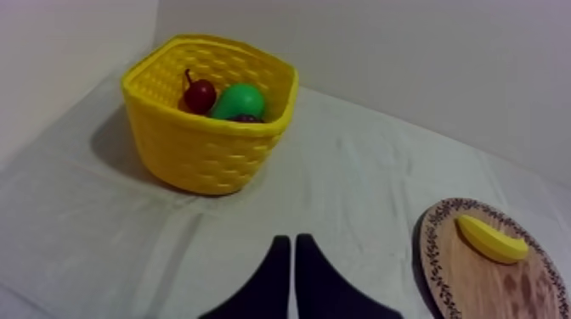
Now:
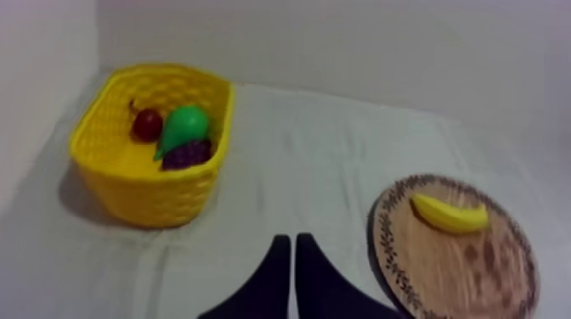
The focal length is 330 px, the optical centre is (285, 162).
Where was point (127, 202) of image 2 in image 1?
[171, 152]
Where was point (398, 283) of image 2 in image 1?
[441, 297]
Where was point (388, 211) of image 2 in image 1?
[434, 226]
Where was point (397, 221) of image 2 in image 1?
[442, 236]
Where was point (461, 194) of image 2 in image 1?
[502, 224]
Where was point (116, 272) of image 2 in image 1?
[137, 230]
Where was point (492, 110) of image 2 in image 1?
[532, 156]
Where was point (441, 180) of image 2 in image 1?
[483, 207]
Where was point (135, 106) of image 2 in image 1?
[190, 75]
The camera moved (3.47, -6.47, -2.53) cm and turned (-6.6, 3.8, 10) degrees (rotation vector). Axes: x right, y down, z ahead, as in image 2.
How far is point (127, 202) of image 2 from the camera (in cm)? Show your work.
Match in image 1: (171, 152)
Lens distortion: too large to triangulate
Estimated depth ≈ 31.6 cm
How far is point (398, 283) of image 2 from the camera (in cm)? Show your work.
Match in image 1: (441, 297)
Lens distortion: too large to triangulate
Estimated depth ≈ 35.8 cm
